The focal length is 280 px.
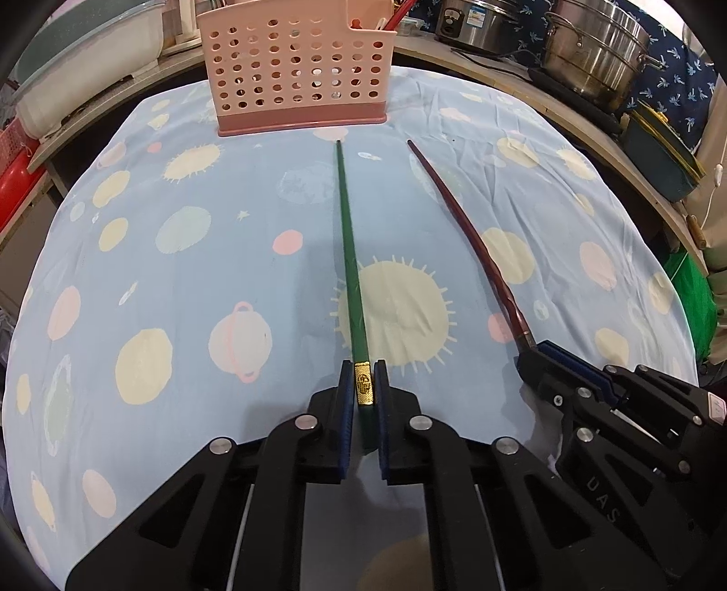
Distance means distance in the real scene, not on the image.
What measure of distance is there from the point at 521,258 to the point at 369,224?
111mm

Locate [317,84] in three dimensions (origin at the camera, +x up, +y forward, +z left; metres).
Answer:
(0.207, 0.216, 0.046)

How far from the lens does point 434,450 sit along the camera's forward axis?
2.56 inches

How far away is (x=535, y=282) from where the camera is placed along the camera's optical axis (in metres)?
0.169

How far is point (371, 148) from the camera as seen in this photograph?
0.753 feet

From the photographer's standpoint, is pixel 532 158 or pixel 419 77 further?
pixel 419 77

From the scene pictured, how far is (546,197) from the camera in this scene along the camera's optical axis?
0.705 ft

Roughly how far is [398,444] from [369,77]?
294 millimetres

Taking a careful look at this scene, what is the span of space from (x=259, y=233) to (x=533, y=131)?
0.372m

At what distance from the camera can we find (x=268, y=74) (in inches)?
7.57

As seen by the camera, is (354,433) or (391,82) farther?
(391,82)

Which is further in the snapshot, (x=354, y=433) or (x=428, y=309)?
(x=428, y=309)

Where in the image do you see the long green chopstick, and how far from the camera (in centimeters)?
[350, 255], 16.4 centimeters

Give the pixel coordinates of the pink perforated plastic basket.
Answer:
(295,77)

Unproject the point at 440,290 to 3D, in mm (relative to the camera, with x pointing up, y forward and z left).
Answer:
(3, 160, -45)

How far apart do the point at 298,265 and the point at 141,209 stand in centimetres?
16.8

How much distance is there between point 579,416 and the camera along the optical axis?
0.263 ft

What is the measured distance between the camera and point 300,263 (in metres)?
0.161

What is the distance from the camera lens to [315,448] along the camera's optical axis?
7.1 cm
